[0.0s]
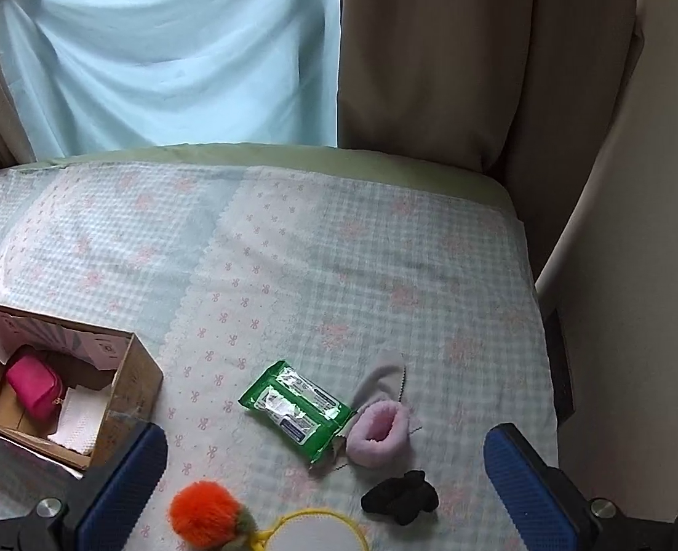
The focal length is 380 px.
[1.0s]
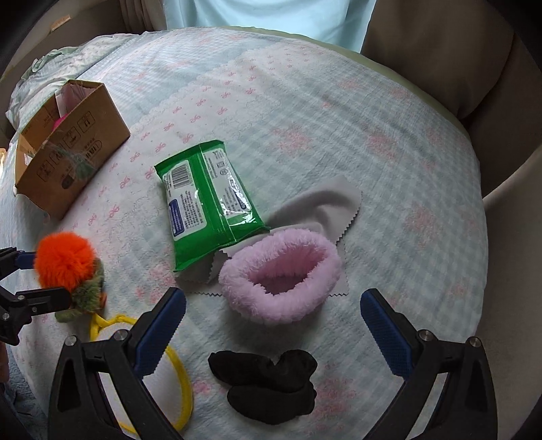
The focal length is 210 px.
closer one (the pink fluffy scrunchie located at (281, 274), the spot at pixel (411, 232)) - the pink fluffy scrunchie located at (281, 274)
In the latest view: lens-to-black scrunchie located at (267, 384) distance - 95 millimeters
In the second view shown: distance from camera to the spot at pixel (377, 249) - 165 millimeters
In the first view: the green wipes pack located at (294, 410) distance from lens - 397 millimeters
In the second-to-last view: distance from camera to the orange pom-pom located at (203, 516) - 280 millimeters
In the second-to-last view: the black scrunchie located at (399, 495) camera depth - 319 millimeters
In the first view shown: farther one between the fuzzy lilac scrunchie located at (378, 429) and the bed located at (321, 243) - the bed
